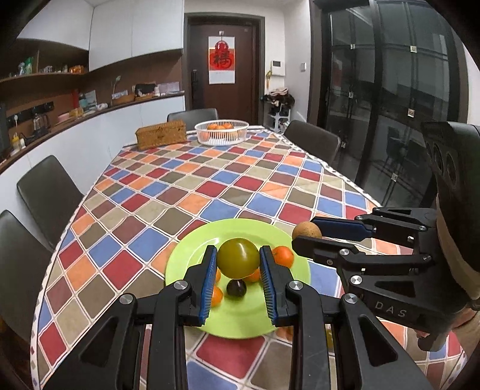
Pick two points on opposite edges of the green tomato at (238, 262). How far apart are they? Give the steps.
Actual size ≈ 2.7 cm
Edges: (238, 238), (238, 279)
Size in pixels = 279 - 238 = 41 px
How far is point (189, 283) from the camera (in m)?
0.08
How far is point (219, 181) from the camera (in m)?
0.52
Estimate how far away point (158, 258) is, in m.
0.29
